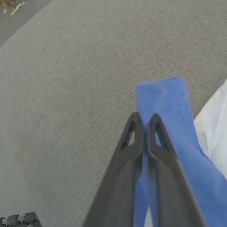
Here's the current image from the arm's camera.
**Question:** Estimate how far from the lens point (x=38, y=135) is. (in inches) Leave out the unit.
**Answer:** 11.5

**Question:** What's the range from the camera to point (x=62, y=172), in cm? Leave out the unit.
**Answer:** 25.6

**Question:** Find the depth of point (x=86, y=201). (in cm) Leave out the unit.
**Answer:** 23.1

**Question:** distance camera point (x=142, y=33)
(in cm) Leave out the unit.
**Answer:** 28.1

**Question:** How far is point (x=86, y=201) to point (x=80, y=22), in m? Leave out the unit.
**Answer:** 0.273

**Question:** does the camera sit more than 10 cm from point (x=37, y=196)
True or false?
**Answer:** True

